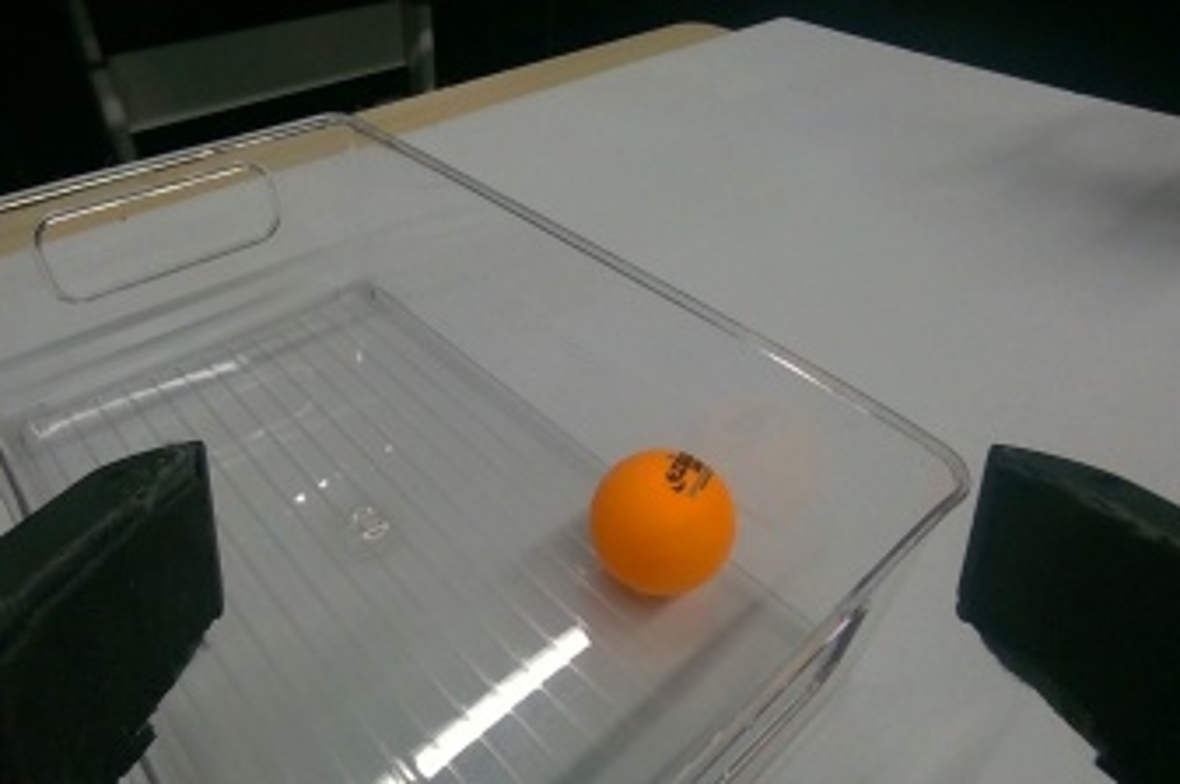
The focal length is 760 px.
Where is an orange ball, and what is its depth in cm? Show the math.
Position in the image: (663, 523)
Edges: (663, 449), (663, 593)
Span in pixels = 593 - 449 = 144 px
True span: about 3.8 cm
Depth = focal length * true span / span in pixels = 760 * 3.8 / 144 = 20.1 cm
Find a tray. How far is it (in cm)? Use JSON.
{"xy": [278, 295], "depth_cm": 34.3}
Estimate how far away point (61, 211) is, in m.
0.25
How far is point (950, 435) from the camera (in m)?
0.28
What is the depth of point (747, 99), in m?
0.54
